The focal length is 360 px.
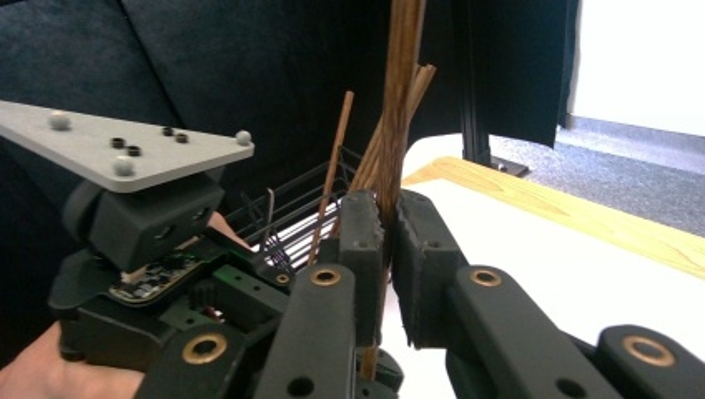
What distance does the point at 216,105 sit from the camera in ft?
3.429

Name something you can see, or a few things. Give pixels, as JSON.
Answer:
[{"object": "chopstick", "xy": [399, 82]}]

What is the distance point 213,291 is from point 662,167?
1778 millimetres

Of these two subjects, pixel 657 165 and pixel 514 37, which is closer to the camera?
pixel 514 37

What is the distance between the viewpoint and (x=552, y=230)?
1.312 feet

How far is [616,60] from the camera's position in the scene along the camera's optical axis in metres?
1.486

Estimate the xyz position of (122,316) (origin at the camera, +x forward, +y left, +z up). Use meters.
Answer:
(0.131, 0.084, -0.043)

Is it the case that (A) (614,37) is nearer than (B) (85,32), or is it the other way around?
(B) (85,32)

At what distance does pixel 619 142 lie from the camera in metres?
1.580

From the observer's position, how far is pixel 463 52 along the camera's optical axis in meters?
1.358

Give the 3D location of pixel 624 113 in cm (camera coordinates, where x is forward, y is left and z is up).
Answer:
(154.8, -118.4, 37.0)

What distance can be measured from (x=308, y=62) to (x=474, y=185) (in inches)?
30.76

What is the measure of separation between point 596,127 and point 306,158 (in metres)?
1.369

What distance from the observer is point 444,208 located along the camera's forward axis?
47.8cm

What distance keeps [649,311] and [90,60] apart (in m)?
1.135

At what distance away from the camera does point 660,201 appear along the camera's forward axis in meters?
1.247

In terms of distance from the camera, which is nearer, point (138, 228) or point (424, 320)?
point (424, 320)

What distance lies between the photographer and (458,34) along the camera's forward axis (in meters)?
1.335
